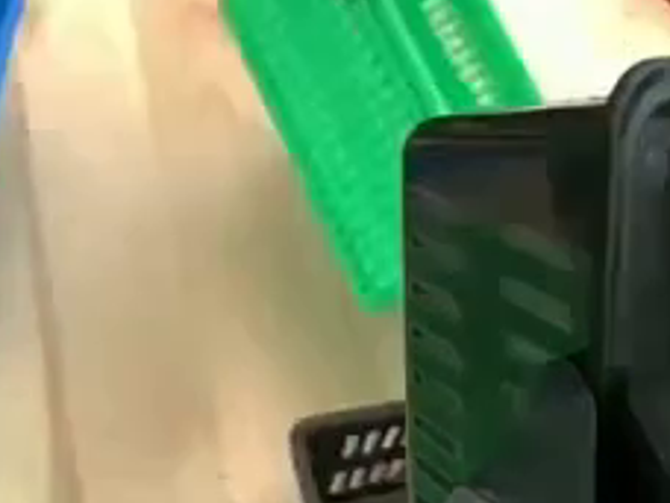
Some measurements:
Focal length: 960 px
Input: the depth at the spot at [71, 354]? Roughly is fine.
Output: approximately 34cm
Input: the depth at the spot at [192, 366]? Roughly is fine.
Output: approximately 35cm
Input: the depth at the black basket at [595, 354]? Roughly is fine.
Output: approximately 10cm
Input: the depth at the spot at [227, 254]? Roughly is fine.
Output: approximately 38cm
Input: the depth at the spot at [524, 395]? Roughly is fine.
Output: approximately 13cm
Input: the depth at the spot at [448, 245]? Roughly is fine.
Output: approximately 14cm
